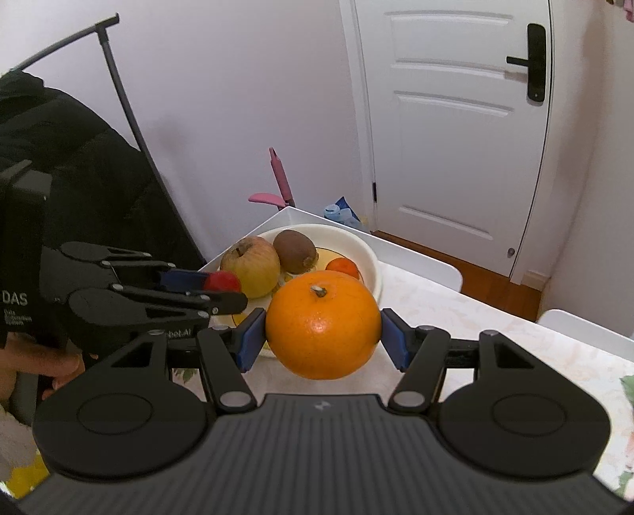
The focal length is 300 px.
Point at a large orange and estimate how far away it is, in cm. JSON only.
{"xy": [322, 319], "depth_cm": 11.6}
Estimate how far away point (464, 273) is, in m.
1.297
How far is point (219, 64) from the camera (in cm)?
70.5
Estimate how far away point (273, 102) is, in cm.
90.6
